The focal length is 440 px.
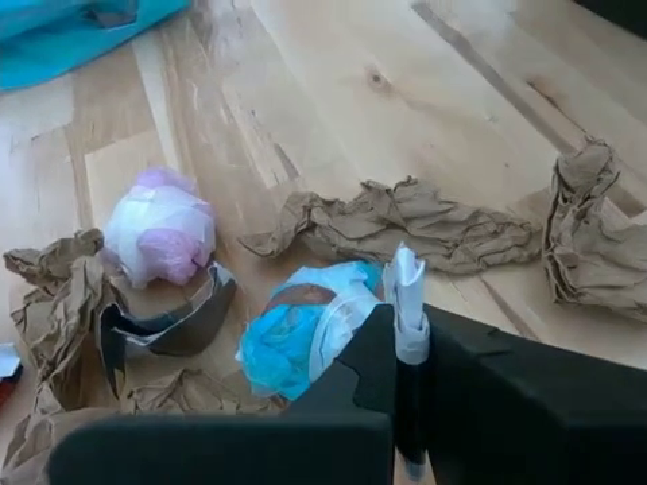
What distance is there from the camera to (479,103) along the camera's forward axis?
0.226 m

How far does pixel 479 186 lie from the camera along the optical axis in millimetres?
199

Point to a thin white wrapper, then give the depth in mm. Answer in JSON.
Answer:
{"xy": [406, 299], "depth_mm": 91}

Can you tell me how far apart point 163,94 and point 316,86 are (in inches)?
3.82

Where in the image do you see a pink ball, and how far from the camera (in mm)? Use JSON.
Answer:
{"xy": [161, 233], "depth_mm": 184}

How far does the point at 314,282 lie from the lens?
16.3 cm

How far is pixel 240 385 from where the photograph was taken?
0.169 m

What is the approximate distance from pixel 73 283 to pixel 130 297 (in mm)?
38

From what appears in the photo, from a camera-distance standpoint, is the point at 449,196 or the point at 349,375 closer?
the point at 349,375

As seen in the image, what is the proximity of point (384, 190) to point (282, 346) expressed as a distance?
88 mm

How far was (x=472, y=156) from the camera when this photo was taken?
0.683 feet

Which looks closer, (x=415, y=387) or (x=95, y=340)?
(x=415, y=387)

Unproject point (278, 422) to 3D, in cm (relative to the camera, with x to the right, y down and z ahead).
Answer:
(-0.4, 1.5, 3.7)

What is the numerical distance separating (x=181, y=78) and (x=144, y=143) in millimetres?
55

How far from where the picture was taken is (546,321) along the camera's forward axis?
0.160m

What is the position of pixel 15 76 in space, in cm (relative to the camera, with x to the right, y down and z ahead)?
(-21.0, -11.4, 31.3)

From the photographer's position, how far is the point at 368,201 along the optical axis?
199 mm

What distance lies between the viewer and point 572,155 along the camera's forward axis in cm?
15.8

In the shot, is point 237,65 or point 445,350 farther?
point 237,65
